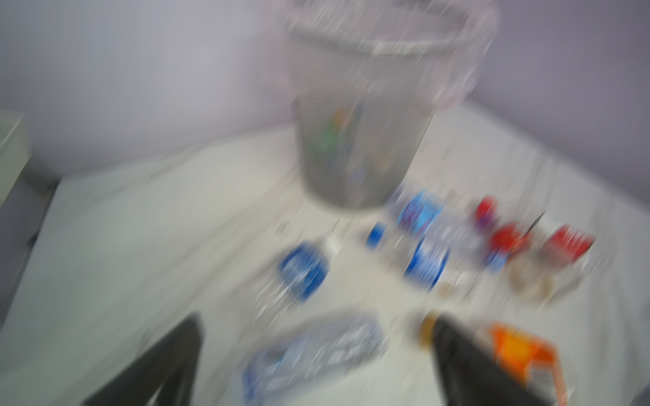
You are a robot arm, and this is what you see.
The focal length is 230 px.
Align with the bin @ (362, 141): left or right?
right
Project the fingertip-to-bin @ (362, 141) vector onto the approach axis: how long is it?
26.3 centimeters
